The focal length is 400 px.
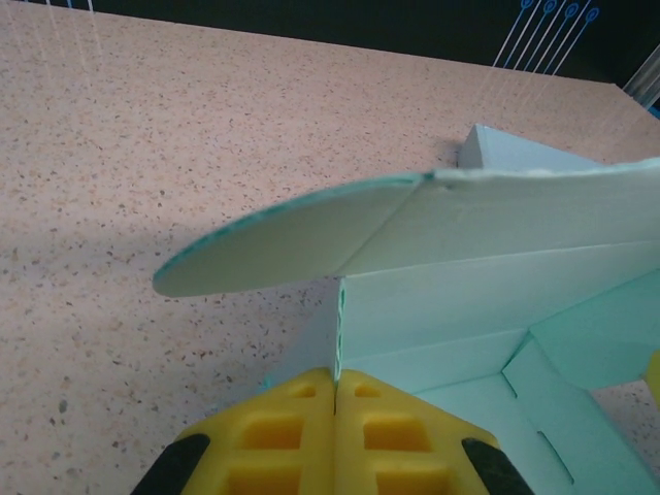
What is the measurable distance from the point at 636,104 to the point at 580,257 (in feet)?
2.167

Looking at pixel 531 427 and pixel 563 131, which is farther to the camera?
pixel 563 131

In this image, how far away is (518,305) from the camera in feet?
0.492

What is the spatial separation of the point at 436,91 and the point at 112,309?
16.31 inches

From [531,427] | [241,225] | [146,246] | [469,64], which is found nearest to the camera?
[241,225]

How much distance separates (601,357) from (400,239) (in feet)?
0.455

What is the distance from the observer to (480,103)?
18.71 inches

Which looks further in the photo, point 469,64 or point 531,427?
point 469,64

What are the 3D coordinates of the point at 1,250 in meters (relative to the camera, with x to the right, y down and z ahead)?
(-0.178, 0.002, 0.215)

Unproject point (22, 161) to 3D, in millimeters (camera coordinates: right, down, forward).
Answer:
(-200, -56, 258)

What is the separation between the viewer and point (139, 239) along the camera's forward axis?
0.789 ft

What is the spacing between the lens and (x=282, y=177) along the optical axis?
1.002 feet

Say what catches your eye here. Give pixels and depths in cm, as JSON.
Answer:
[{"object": "paper box", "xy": [485, 299], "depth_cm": 13.3}]

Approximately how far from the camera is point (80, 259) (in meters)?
0.223

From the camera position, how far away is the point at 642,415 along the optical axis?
242 millimetres

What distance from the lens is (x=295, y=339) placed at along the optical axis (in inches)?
8.72

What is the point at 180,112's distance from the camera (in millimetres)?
330

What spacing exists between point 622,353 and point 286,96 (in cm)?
33.3
